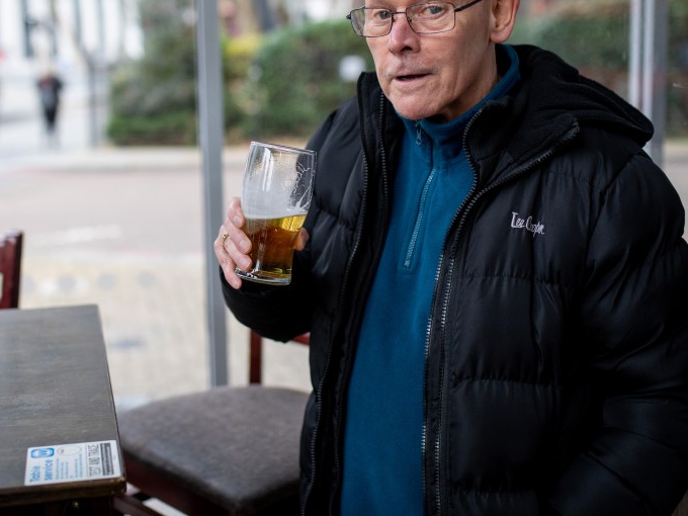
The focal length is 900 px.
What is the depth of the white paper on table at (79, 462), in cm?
116.7
